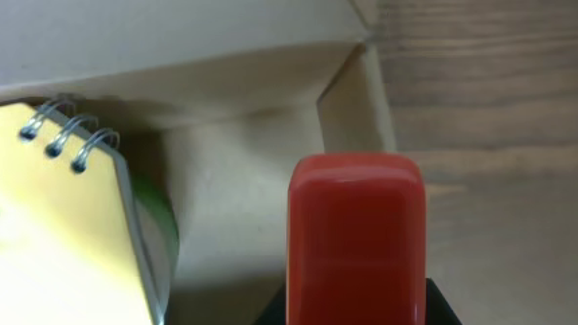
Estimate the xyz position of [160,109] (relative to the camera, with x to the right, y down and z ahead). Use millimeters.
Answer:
(-51, -22, 185)

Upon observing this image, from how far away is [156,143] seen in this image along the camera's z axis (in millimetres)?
227

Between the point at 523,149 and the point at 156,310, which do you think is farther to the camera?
the point at 523,149

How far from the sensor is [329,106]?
0.20 meters

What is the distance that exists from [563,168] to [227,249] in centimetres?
20.3

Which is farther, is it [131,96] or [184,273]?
[184,273]

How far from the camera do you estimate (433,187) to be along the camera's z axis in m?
0.24

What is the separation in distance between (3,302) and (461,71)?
231 millimetres

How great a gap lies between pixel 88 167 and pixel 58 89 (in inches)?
0.96

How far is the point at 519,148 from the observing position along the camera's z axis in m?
0.24

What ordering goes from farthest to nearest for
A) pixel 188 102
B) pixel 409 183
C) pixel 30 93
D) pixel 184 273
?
pixel 184 273
pixel 188 102
pixel 30 93
pixel 409 183

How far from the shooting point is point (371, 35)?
0.14m

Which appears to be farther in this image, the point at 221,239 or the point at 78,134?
the point at 221,239

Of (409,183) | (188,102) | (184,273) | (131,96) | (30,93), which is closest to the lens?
(409,183)

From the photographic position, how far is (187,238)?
22.7cm

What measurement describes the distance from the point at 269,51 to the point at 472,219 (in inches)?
6.52

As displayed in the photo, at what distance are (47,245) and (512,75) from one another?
244 millimetres

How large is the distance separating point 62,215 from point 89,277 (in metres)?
0.02

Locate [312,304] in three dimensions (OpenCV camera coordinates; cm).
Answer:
(0.4, 2.2, 6.7)

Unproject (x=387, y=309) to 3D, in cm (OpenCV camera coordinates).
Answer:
(1.5, 2.2, 6.5)

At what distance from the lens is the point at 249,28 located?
143 millimetres

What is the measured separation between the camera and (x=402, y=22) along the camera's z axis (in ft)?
0.80

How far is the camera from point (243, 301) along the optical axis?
0.745 feet
